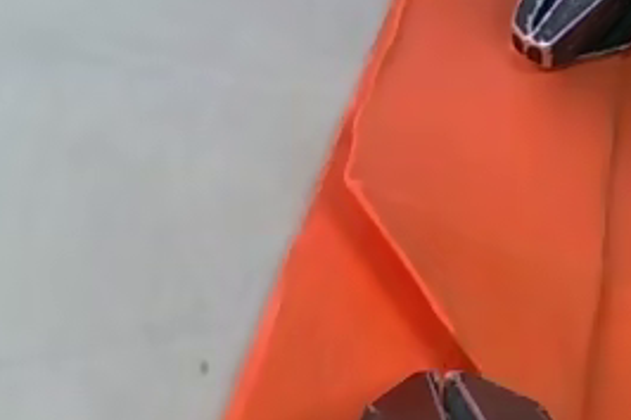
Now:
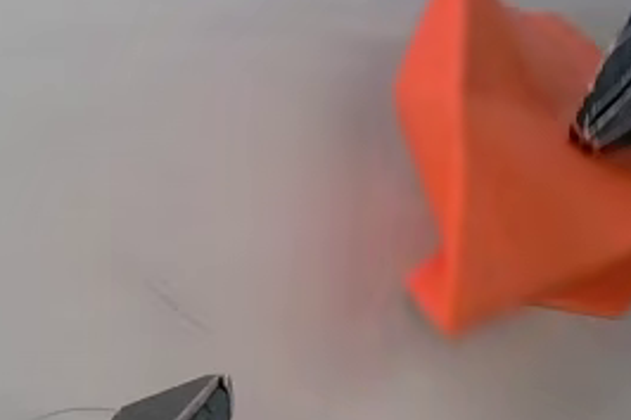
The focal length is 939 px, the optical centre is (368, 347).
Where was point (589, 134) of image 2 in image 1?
moved
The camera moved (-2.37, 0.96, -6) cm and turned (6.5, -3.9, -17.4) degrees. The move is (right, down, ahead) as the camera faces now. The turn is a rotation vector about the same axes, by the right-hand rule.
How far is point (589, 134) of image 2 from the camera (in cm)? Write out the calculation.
In image 1: it moved, so can't triangulate
Estimated depth ≈ 18.7 cm
